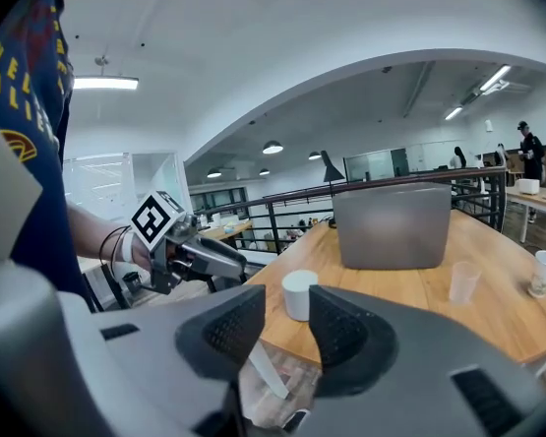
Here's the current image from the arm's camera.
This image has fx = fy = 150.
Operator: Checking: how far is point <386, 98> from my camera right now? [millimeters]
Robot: Looks like 3054 millimeters.
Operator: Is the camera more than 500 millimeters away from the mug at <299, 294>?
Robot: No
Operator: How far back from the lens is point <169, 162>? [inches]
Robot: Its depth is about 112.2 inches.
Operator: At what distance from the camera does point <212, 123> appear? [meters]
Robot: Estimated at 2.149 meters.
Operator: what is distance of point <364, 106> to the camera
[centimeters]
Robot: About 366.3 centimeters.
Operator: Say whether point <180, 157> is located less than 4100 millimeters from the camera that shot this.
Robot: Yes
